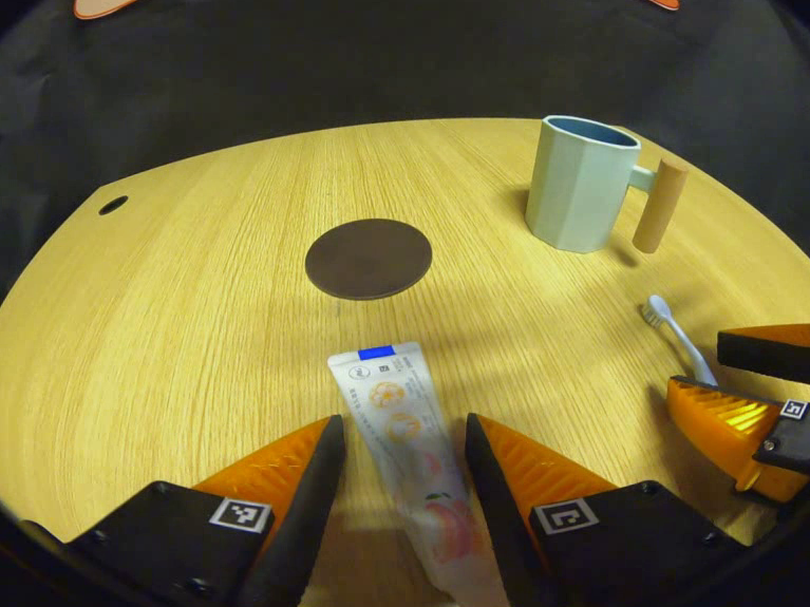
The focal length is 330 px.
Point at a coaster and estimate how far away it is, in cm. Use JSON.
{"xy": [368, 258], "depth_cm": 22.7}
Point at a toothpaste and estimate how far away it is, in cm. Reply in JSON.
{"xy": [410, 447], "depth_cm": 12.5}
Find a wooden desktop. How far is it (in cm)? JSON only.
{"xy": [172, 314], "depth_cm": 19.5}
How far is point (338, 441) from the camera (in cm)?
12.3
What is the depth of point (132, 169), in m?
0.423
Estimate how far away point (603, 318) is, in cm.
17.8
